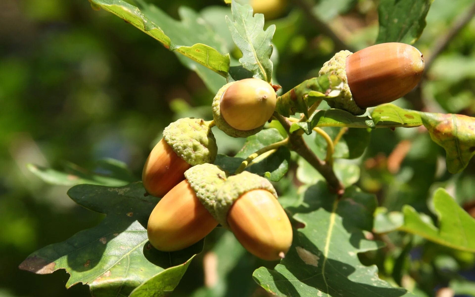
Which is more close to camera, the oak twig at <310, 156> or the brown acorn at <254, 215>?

the brown acorn

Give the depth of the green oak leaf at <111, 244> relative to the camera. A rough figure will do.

0.19 metres

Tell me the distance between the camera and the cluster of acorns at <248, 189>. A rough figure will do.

0.18 metres

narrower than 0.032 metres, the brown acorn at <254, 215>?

yes

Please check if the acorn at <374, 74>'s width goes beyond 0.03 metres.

no

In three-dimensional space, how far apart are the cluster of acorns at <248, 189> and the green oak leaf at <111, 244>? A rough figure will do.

0.05 metres

